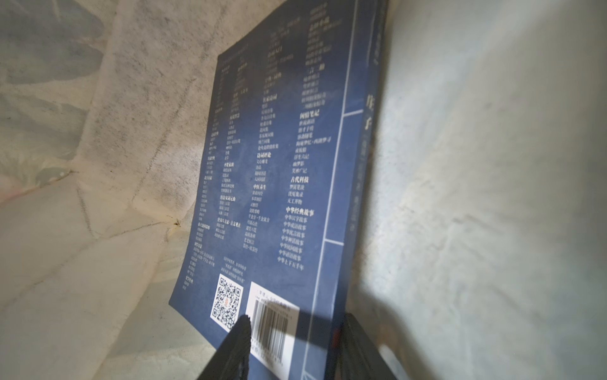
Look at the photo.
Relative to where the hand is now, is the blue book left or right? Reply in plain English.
For the blue book, it's left.
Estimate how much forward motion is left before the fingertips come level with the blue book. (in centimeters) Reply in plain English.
2.6 cm ahead.
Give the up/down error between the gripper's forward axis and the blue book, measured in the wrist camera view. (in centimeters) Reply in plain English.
The blue book is 0.8 cm up.
